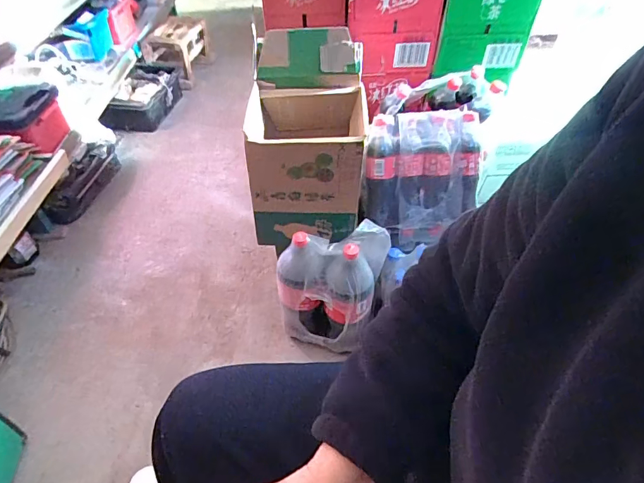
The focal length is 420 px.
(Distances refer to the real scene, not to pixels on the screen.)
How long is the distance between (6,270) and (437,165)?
118.8 cm

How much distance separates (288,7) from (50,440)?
1078 millimetres

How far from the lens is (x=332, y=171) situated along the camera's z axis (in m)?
0.801

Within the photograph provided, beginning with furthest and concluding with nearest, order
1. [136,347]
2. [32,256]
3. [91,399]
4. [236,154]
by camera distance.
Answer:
[236,154] → [32,256] → [136,347] → [91,399]

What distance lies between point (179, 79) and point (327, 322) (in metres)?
1.356

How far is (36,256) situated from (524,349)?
1.379m

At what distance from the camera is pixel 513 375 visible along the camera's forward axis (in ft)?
0.715

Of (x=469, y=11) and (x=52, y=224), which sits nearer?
(x=469, y=11)

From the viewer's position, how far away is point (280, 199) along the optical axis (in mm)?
862

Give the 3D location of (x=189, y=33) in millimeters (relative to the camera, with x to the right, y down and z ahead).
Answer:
(-564, -883, 1771)

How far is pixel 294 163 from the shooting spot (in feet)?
2.577

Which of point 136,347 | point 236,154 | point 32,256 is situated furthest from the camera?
point 236,154

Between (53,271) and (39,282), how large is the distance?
46 millimetres

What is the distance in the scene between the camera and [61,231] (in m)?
1.272

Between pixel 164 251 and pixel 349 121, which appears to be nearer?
pixel 349 121

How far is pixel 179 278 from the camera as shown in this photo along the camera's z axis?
1.176 meters

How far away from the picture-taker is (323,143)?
746mm

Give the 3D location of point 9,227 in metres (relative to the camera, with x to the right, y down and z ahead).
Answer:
(-0.799, -0.037, 1.033)

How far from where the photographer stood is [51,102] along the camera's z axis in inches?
46.31

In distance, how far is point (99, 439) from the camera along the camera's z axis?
87.7 centimetres

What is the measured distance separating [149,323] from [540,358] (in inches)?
41.29

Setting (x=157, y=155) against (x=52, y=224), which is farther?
(x=157, y=155)

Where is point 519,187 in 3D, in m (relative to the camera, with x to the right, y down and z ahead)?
(0.120, -0.033, 0.266)
